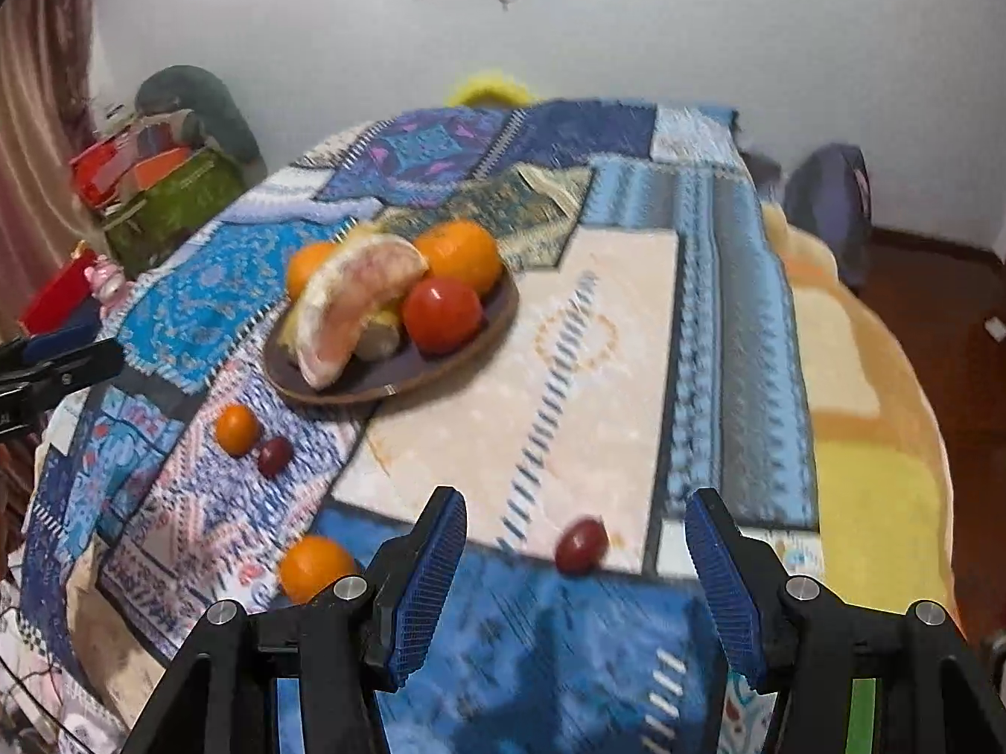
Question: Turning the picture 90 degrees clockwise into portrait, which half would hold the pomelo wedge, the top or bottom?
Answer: Top.

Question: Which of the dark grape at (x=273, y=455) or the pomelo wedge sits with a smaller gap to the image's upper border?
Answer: The pomelo wedge.

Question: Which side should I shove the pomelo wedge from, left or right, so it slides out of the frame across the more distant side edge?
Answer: Left.

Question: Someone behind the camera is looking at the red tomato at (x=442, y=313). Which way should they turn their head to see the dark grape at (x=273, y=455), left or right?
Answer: Left.

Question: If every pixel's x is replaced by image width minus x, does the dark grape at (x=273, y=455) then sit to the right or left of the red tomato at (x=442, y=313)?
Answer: Right.

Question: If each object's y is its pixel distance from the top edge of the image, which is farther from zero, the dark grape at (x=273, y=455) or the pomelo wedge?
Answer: The dark grape.

